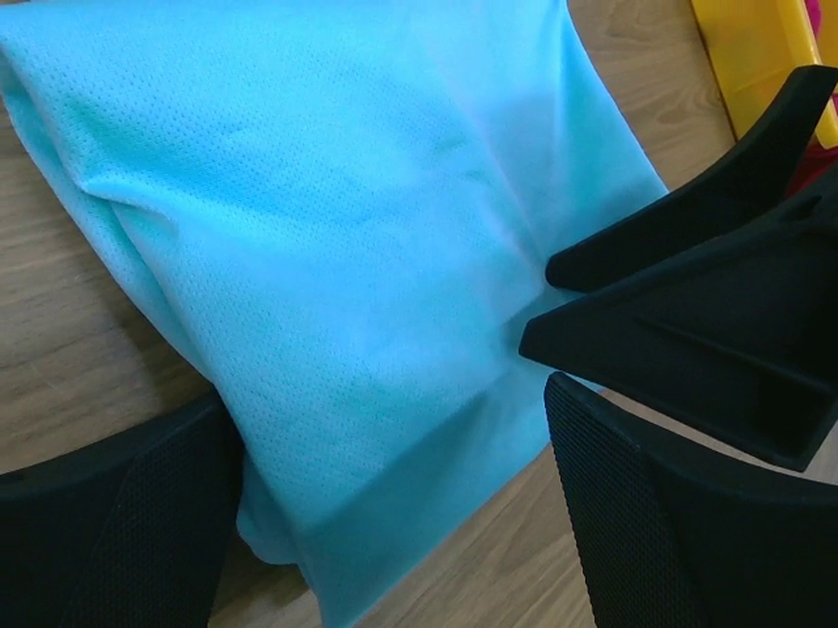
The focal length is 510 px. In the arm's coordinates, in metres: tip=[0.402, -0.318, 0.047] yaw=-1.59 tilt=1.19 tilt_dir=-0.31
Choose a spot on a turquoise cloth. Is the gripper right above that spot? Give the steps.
Turquoise cloth: pixel (330, 190)
Spot straight below the gripper: (399, 384)
Offset right in the image: about -0.023 m
Offset up in the image: about 0.056 m
Image right, in the arm's axes = (cos(yaw), sin(yaw)) = (cos(-1.59), sin(-1.59)) = (-0.019, -1.000)
Image up, in the arm's axes = (-sin(yaw), cos(yaw)) = (1.000, -0.019)
Move = offset right * image right + offset up * image up = -0.023 * (-0.019, -1.000) + 0.056 * (1.000, -0.019) = (0.056, 0.022) m
Goal = tip + move = (0.402, -0.318) + (0.056, 0.022) = (0.458, -0.296) m
Distance to move = sqrt(0.056^2 + 0.022^2) = 0.060 m
Lined up (within 0.02 m)? 0.060 >= 0.02, so no
